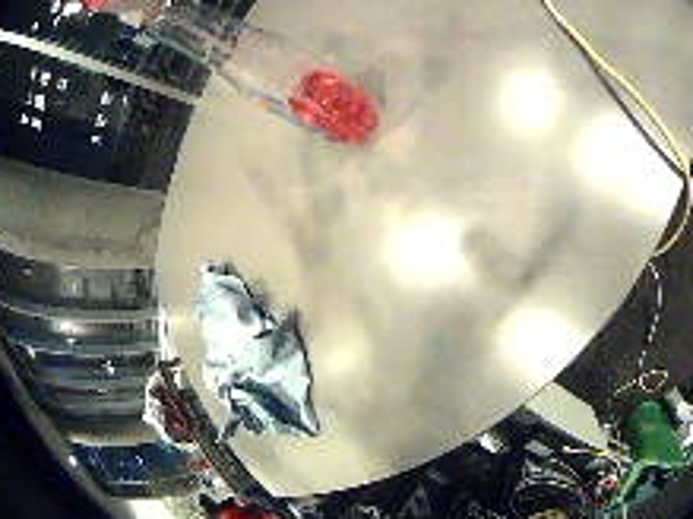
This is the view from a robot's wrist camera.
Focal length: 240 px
### Say the depth of the spot at pixel [238, 128].
[A] 40.4 cm
[B] 19.4 cm
A

### Judging by depth only, is the spot at pixel [473, 276] nearer to the viewer than the spot at pixel [387, 378]?
[A] No
[B] Yes
B

### Which is farther out, the spot at pixel [349, 17] or the spot at pixel [232, 68]?
[A] the spot at pixel [349, 17]
[B] the spot at pixel [232, 68]
A

### Do you think the spot at pixel [539, 26] or the spot at pixel [311, 207] is closer to the camera?
[A] the spot at pixel [539, 26]
[B] the spot at pixel [311, 207]
A

### how far between the spot at pixel [232, 68] and the spot at pixel [387, 378]
[A] 5.5 cm
[B] 16.7 cm
[C] 9.6 cm
[D] 28.9 cm
D

### Say how far the spot at pixel [473, 276] is from the spot at pixel [238, 128].
[A] 71.3 cm
[B] 46.9 cm
[C] 30.8 cm
[D] 108.6 cm
B

